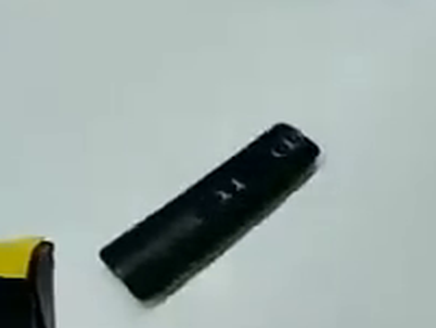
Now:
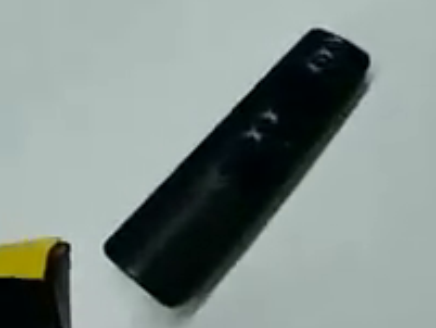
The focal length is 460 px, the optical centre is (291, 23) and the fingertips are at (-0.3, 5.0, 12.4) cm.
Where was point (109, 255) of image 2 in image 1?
[104, 257]
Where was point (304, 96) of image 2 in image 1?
[264, 172]
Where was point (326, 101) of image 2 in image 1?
[281, 177]
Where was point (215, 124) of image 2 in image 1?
[197, 184]
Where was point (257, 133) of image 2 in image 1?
[224, 193]
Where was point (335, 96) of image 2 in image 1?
[288, 175]
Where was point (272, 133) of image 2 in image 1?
[235, 195]
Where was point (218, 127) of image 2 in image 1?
[195, 185]
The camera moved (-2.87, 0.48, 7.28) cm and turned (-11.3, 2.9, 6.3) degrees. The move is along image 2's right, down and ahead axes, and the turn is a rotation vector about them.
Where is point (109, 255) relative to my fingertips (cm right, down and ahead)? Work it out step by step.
Match in image 1: (104, 257)
Lens distortion: too large to triangulate
Depth by eye ≈ 14.7 cm
Right of the camera ≈ -6.8 cm
Down from the camera ≈ 8.7 cm
From the fingertips = (right, down, depth) - fingertips = (-6.8, 8.7, 14.7) - (-0.3, 5.0, 12.4) = (-6.5, 3.7, 2.3) cm
Is that point where the fingertips would close? no
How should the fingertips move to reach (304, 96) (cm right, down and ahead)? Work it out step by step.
Match in image 1: (264, 172)
Lens distortion: small
Corrected for the turn = (264, 172) rotated by (11.3, -2.9, -6.3) degrees = (253, 80)
Disparity in x = 253 - 304 = -51 px
Pixels from centre = 253 - 291 = -38 px
Depth = (focal length × move right - pixels from centre × move ahead) / disparity = (460 × (-2.87) - (-38) × 7.28) / (-51) = (-1320.2 - (-276.64)) / (-51) = -1043.56 / (-51) = 20.5 cm
Right of the camera = (x - centre x) × depth / focal length = (304 - 291) × 20.5 / 460 = 0.6 cm
Down from the camera = (y - centre y) × depth / focal length = (96 - 23) × 20.5 / 460 = 3.3 cm
From the fingertips = (right, down, depth) - fingertips = (0.6, 3.3, 20.5) - (-0.3, 5.0, 12.4) = (0.9, -1.7, 8.1) cm
Is that point where the fingertips would close? no
